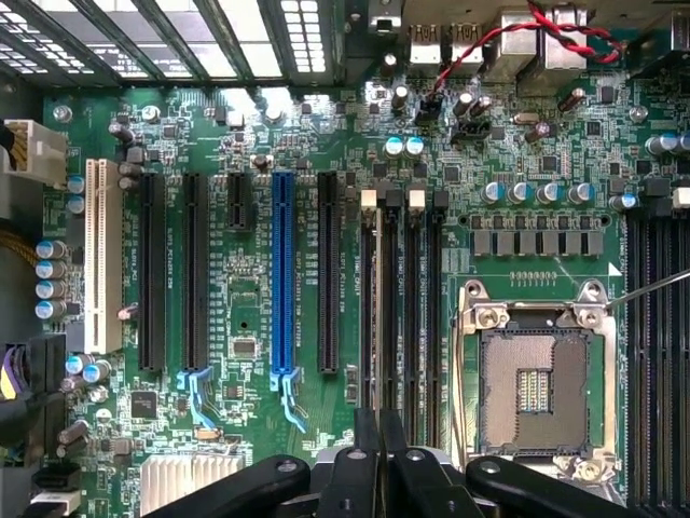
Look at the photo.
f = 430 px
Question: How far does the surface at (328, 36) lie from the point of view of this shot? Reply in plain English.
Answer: The surface at (328, 36) appears at a camera distance of 6.3 inches.

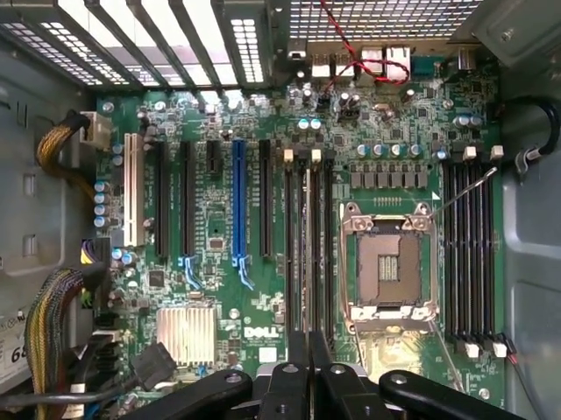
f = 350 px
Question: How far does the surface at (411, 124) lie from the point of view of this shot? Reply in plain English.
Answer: The surface at (411, 124) appears at a camera distance of 10.9 inches.

